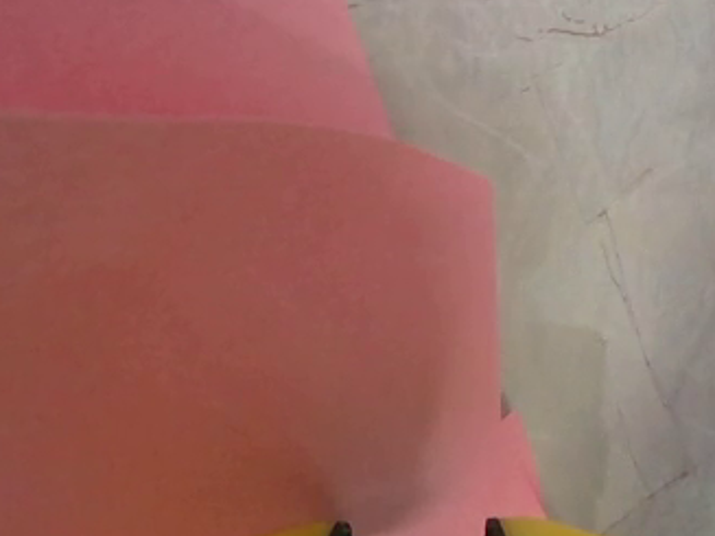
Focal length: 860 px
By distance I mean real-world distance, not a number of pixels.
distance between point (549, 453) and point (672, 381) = 3.0 centimetres
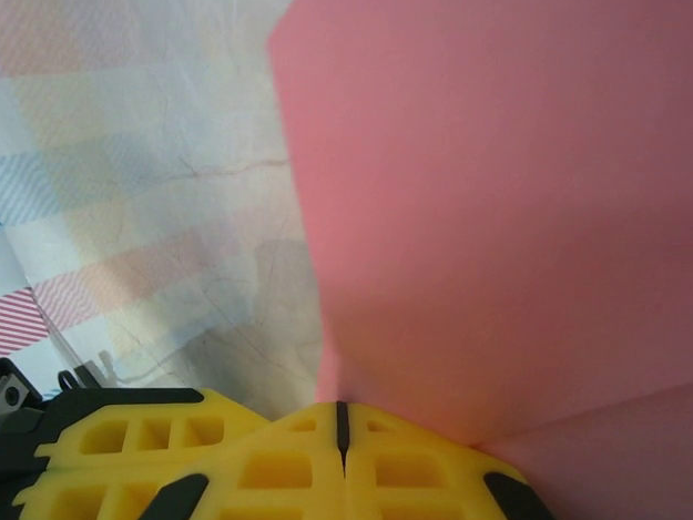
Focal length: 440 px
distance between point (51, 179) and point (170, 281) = 12.8 centimetres
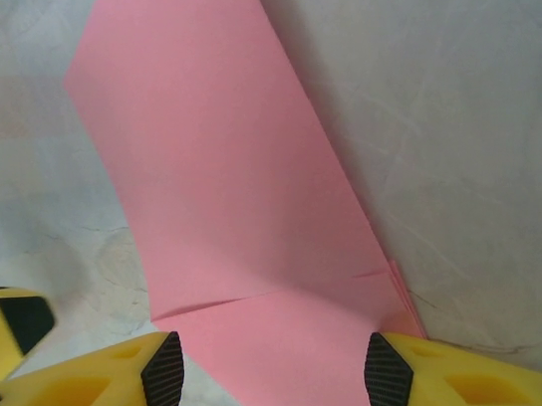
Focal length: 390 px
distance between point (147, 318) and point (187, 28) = 11.2 centimetres
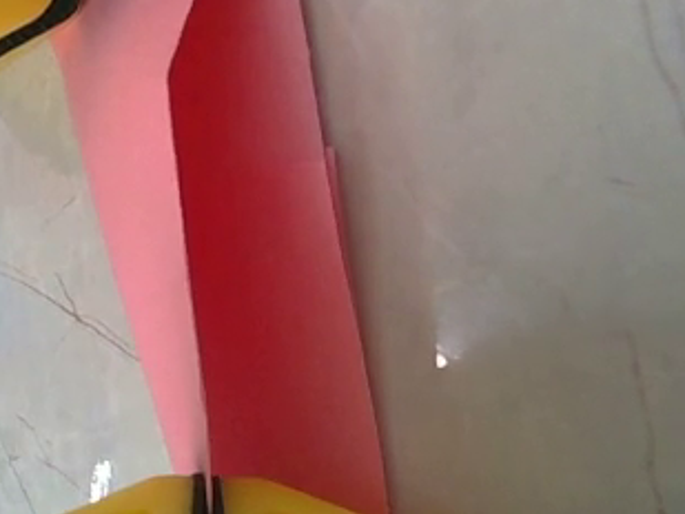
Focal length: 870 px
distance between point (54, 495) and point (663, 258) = 10.7 centimetres
